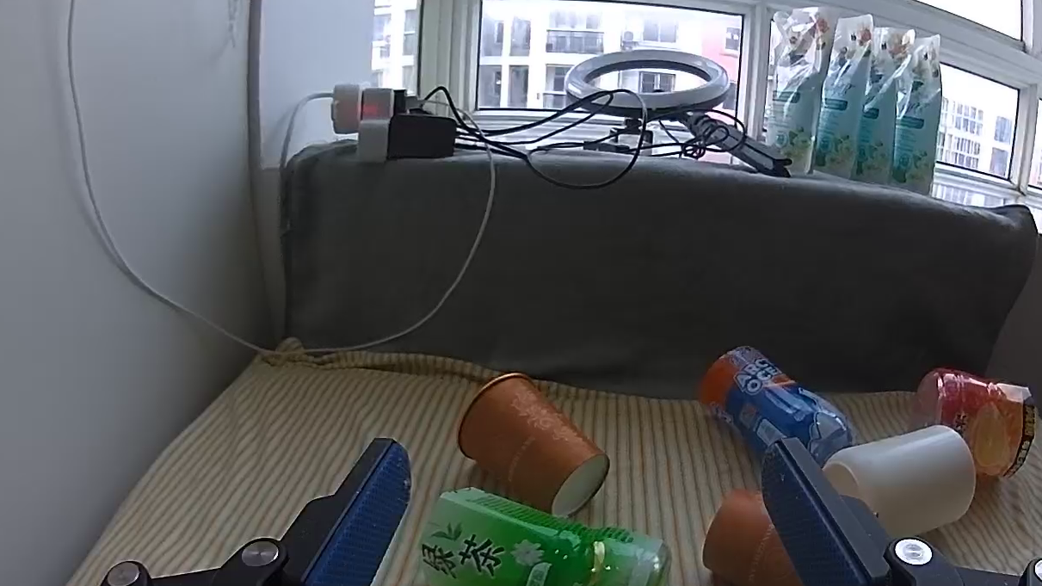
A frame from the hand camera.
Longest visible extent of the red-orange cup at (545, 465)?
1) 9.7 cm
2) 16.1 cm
1

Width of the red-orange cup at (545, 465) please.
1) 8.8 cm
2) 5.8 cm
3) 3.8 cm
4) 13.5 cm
2

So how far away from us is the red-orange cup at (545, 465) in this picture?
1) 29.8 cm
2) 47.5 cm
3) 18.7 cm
1

